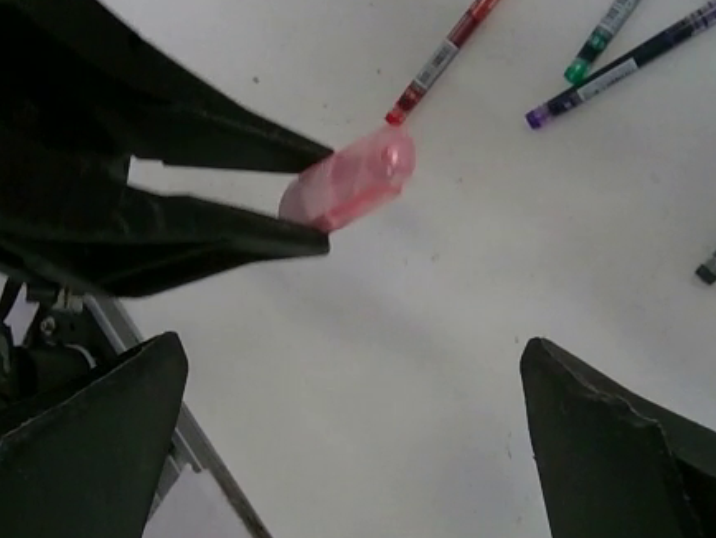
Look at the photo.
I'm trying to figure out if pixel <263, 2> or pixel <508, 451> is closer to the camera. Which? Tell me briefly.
Pixel <508, 451>, it seems.
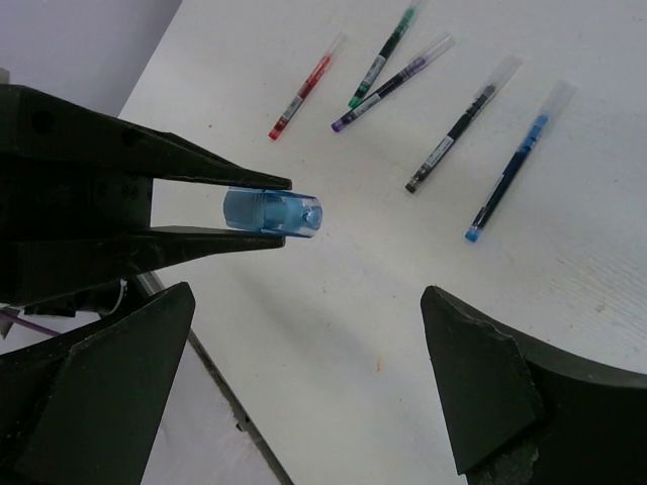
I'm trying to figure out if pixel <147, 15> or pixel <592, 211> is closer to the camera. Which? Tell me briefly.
Pixel <592, 211>, it seems.
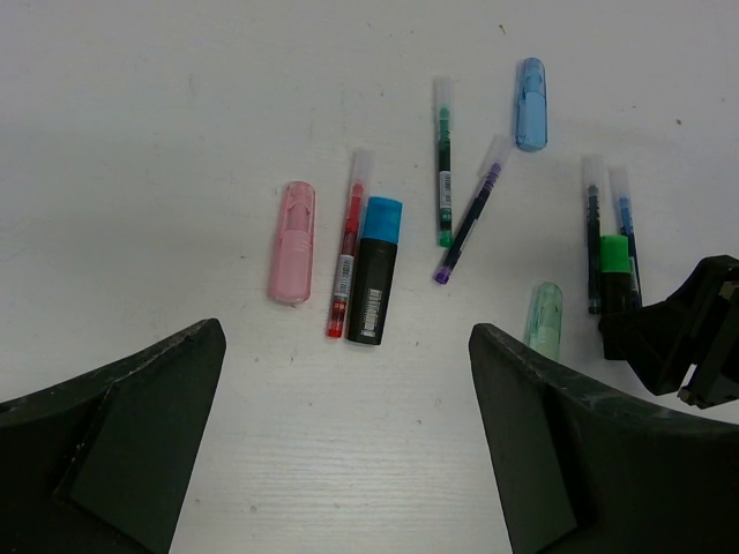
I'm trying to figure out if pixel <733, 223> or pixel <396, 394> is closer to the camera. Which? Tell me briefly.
Pixel <396, 394>, it seems.
